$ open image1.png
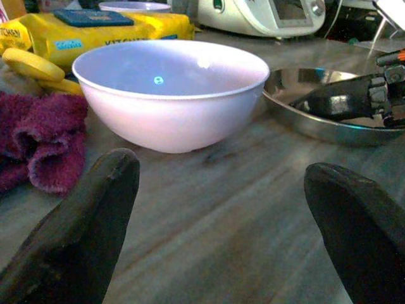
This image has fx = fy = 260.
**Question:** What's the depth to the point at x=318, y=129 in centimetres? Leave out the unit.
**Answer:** 21.3

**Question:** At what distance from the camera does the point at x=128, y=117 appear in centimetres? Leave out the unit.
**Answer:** 15.6

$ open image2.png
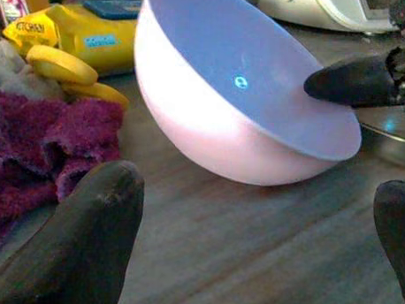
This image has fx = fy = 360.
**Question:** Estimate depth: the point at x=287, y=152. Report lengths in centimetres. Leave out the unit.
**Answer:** 15.0

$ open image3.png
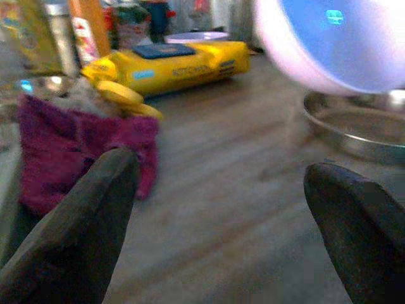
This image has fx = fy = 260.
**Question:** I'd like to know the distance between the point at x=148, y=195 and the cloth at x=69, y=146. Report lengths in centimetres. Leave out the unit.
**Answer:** 7.2

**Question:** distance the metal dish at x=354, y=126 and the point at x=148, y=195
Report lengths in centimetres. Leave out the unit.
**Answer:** 22.2

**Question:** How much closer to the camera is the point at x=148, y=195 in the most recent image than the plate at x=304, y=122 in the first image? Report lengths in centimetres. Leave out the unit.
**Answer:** 3.6

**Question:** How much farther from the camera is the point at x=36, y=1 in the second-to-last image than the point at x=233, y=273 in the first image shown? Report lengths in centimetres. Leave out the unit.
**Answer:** 30.3

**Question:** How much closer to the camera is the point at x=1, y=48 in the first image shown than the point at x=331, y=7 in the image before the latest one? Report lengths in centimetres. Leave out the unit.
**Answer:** 27.2

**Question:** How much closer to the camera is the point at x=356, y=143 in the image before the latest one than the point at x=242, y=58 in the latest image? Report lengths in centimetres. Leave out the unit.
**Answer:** 23.0

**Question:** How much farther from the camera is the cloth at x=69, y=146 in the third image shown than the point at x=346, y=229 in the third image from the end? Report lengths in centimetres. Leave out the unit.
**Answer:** 11.9

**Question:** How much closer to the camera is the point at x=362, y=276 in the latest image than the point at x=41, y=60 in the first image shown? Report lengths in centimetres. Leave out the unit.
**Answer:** 13.5

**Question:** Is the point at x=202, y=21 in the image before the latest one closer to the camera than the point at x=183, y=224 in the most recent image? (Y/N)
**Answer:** N

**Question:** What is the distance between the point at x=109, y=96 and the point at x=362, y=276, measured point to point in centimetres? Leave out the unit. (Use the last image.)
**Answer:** 26.4

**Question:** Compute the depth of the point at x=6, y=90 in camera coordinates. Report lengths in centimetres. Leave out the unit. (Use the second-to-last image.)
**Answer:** 26.9

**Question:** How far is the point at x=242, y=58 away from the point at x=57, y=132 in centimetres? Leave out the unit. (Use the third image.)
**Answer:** 31.4

